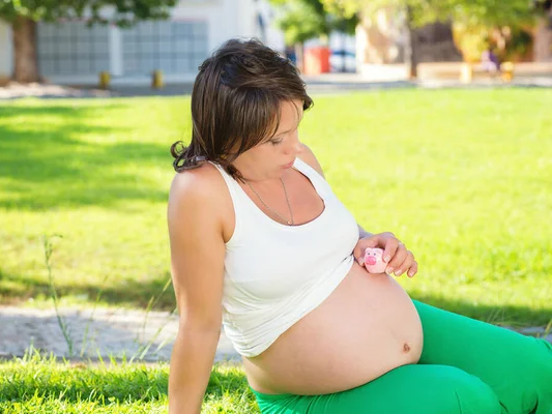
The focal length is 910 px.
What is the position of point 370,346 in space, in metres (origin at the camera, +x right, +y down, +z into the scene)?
(0.25, 0.37, 2.38)

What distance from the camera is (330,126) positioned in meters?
12.4

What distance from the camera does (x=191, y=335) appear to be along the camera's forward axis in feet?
7.46

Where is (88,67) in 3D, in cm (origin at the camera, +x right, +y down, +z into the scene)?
(-706, -525, 3408)

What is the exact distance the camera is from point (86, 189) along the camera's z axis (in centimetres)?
888

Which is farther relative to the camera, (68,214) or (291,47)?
(291,47)

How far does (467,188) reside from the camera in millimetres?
8652

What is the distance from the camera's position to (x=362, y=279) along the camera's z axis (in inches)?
98.4

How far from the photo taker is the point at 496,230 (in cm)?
698

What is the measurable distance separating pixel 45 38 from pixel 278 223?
33100mm

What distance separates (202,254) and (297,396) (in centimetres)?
50

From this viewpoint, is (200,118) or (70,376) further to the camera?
(70,376)

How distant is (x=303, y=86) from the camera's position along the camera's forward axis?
2391mm

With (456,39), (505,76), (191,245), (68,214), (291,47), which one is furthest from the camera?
(291,47)

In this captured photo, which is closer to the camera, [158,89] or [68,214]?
[68,214]

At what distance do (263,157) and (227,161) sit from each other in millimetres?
97

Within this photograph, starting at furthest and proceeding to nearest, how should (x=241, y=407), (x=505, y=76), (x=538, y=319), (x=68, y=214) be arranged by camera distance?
(x=505, y=76) → (x=68, y=214) → (x=538, y=319) → (x=241, y=407)

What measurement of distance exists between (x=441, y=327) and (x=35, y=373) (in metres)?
1.50

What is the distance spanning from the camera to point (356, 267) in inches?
99.3

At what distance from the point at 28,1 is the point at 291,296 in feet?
81.2

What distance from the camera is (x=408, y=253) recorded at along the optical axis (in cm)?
258

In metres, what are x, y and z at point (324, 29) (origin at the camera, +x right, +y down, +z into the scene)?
(2.50, -9.13, 46.50)

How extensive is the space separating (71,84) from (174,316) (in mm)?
29728
